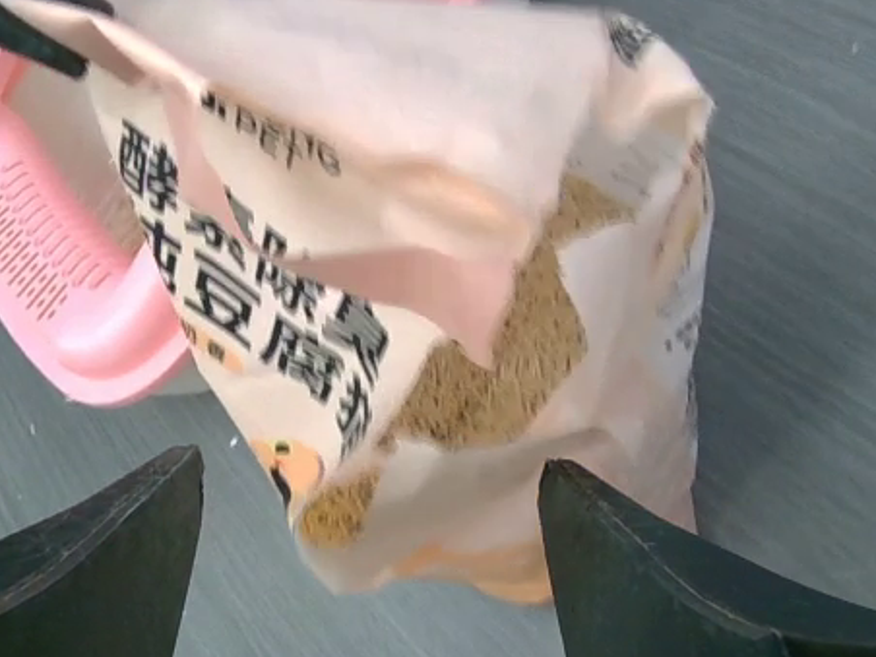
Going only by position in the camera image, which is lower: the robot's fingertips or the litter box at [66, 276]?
the robot's fingertips
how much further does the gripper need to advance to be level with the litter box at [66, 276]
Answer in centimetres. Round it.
22cm
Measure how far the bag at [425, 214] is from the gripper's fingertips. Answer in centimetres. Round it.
5cm
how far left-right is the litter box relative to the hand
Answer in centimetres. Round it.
left: 17cm
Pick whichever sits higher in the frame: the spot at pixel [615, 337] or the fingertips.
the spot at pixel [615, 337]
